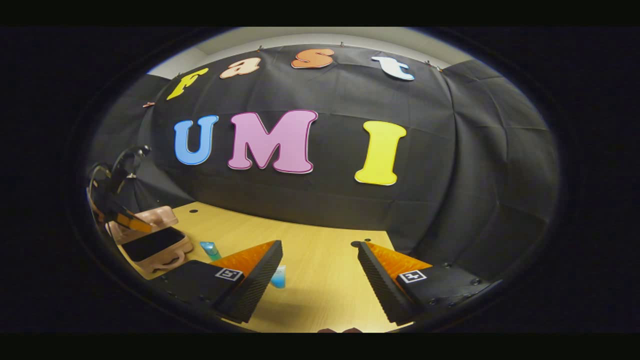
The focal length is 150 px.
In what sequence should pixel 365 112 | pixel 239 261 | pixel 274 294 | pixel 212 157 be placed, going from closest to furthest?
pixel 239 261
pixel 274 294
pixel 365 112
pixel 212 157

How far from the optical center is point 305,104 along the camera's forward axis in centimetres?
47.3

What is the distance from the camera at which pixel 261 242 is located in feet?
1.666

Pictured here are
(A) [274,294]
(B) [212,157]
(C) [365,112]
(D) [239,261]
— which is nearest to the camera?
(D) [239,261]

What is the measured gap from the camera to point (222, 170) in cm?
59.3

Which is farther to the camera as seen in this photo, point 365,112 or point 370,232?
point 370,232

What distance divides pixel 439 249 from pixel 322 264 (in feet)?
1.849

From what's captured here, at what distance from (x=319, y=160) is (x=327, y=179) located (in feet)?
0.285

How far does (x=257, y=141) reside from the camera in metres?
0.531

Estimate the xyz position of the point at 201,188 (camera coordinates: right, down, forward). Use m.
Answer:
(-0.673, -0.021, 0.647)

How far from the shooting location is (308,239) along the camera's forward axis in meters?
0.565

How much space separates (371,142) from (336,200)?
29.4 centimetres

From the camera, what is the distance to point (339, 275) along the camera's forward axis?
373 millimetres

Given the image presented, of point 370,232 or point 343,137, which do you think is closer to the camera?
point 343,137

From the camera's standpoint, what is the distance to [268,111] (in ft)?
1.593

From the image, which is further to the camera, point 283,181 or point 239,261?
point 283,181

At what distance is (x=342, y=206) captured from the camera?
2.008 ft

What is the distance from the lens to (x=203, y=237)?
0.449 meters

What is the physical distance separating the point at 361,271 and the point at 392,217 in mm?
327

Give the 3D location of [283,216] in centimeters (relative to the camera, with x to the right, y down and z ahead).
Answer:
(-16.5, 12.2, 65.7)

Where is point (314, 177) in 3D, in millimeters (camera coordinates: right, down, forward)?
(-23, -61, 574)

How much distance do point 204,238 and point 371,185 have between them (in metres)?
0.734

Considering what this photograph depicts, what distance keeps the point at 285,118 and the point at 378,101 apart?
1.207 feet
